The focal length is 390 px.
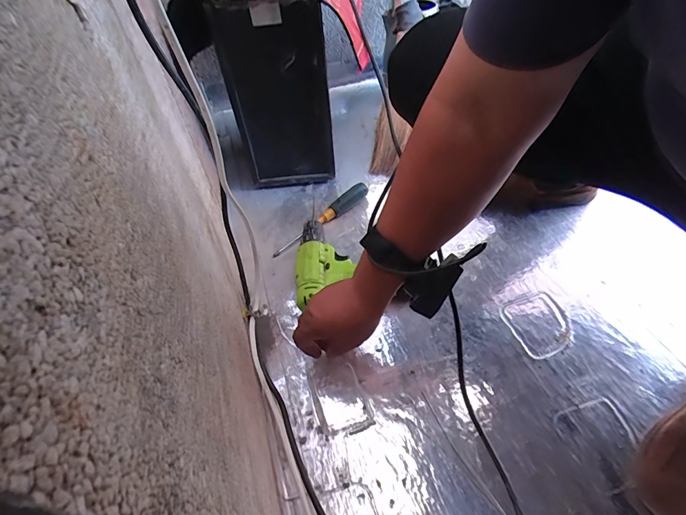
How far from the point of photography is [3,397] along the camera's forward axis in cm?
9.0

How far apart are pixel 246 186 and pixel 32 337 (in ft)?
2.453

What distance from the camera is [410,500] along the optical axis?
0.418 meters

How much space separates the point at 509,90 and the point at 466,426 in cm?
37.1

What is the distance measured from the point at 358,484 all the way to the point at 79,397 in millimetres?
390

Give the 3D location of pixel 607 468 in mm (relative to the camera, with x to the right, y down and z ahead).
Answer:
(292, 233, 429)

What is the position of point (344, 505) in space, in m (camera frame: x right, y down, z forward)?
(0.001, 0.266, 0.417)

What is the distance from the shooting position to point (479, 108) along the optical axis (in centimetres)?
29.9

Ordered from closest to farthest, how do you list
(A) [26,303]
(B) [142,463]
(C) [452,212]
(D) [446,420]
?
(A) [26,303]
(B) [142,463]
(C) [452,212]
(D) [446,420]

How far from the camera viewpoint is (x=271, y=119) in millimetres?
701

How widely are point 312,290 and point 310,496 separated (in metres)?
0.258

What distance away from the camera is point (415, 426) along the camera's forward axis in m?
0.469

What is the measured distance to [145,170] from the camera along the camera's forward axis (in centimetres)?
26.2

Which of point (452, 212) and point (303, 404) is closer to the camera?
point (452, 212)

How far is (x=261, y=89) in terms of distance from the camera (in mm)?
648

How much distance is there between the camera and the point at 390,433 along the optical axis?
1.530ft

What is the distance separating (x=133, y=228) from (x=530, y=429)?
472mm

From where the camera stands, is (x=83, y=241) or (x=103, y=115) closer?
(x=83, y=241)

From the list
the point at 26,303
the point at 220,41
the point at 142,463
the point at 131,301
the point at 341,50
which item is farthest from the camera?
the point at 341,50

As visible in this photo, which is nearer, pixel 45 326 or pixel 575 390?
pixel 45 326

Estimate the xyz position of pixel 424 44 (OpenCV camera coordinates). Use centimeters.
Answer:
(8.8, -23.0, 42.1)

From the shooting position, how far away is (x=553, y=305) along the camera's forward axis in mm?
571

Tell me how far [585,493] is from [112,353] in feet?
1.609
